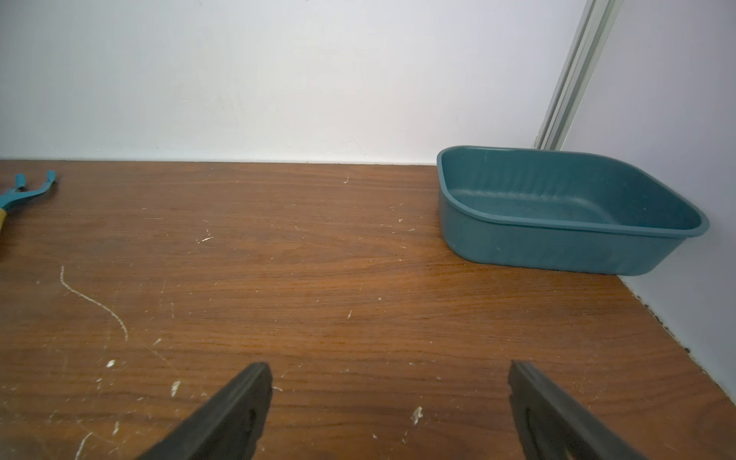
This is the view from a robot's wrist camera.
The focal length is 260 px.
The surface at 419,311 lies at a distance from the surface at 256,96 of about 41.2 centimeters.
The range from the camera to the surface at 419,311 is 22.9 centimeters.
Seen from the camera, the surface at 570,367 lies at a depth of 19.2 centimeters.
The camera is separated from the surface at 545,319 by 22.4 centimeters.
Relative to the camera, the surface at 101,112 sits at a depth of 43.3 centimeters.
Measured from the camera, the surface at 256,96 is 42.2 centimeters away.
